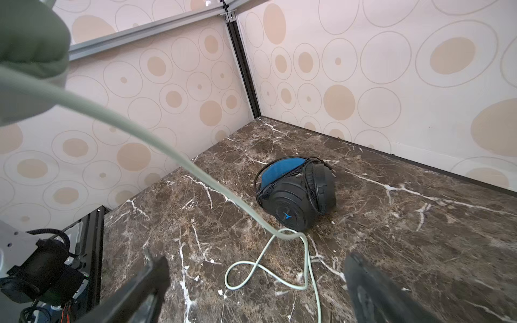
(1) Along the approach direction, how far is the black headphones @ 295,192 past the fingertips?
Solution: approx. 21.1 cm
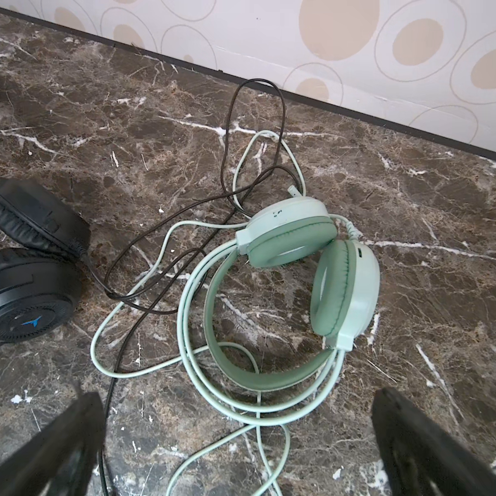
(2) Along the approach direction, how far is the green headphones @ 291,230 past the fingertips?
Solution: approx. 18.9 cm
